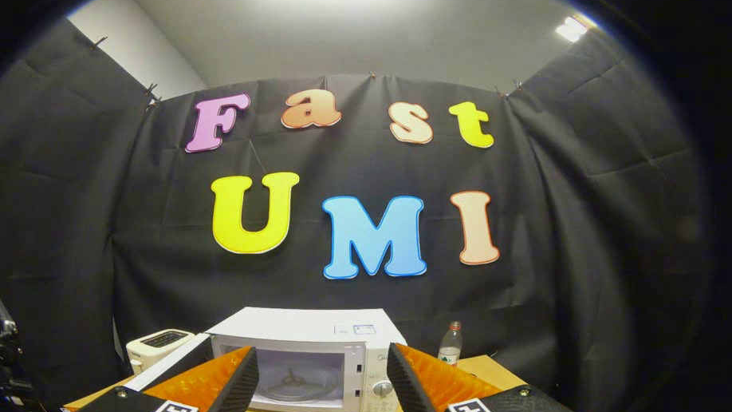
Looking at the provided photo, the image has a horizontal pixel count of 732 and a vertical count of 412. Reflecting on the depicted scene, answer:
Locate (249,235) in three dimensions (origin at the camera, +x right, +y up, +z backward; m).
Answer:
(-0.391, -0.105, -0.798)

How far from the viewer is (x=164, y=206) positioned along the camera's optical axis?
76.0 cm

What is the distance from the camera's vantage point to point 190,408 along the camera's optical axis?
4.5 centimetres

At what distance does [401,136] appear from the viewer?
1.001 m

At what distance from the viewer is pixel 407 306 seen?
801 mm

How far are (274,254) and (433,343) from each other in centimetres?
66.5

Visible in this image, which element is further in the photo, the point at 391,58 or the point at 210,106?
the point at 391,58

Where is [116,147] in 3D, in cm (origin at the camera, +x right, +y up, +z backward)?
(-108.5, 37.4, -71.8)

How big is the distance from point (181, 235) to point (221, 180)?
0.275m

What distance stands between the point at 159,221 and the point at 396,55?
2489 millimetres

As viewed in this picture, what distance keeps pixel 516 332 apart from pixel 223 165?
1.366 metres

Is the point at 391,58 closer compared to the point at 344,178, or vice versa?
the point at 344,178

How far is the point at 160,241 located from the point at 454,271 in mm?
1088

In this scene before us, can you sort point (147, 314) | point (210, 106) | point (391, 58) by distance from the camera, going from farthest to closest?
point (391, 58), point (210, 106), point (147, 314)

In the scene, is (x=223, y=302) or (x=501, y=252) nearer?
(x=223, y=302)

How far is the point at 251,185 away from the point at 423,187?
629mm

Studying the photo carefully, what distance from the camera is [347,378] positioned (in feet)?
1.300

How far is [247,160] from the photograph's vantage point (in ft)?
2.913

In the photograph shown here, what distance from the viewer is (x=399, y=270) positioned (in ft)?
2.749

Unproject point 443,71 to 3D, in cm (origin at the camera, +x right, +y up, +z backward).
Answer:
(87.2, 161.8, -228.8)

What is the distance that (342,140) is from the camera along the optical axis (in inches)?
37.98

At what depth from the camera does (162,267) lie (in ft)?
2.238

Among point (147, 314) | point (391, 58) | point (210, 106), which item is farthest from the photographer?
point (391, 58)
